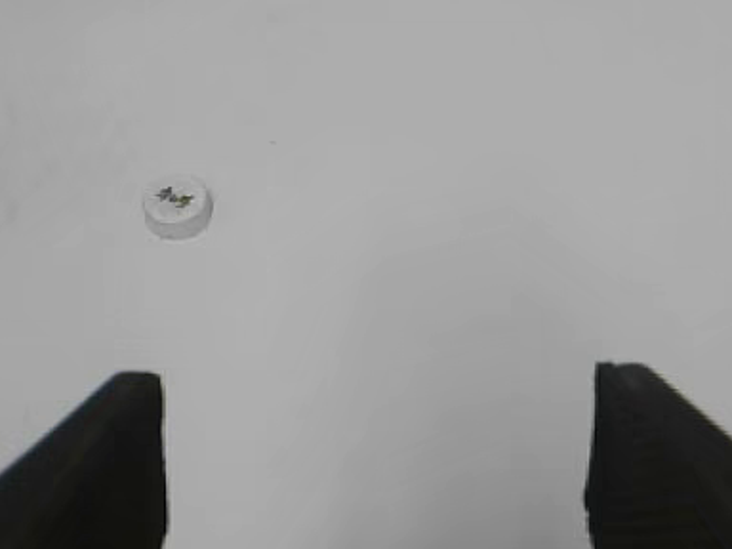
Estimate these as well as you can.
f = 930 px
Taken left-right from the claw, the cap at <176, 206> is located 9 cm left.
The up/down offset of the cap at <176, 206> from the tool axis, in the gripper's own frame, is 9 cm down.
